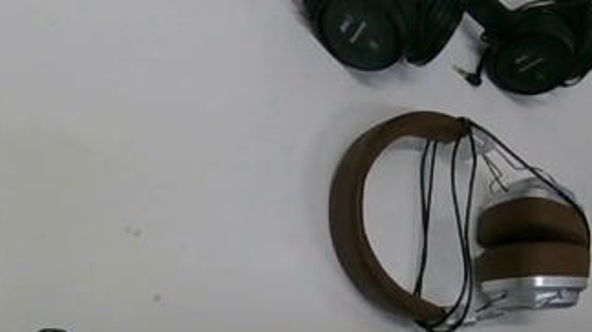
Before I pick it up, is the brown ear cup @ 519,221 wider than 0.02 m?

Yes.

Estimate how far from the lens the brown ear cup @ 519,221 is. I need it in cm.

53.4 cm or so.

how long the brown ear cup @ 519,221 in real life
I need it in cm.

It comes to about 7.8 cm.

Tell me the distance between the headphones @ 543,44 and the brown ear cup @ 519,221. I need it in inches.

6.2 in or so.

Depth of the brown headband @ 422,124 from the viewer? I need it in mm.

Somewhere near 515 mm.

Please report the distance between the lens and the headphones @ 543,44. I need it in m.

Maybe 0.579 m.

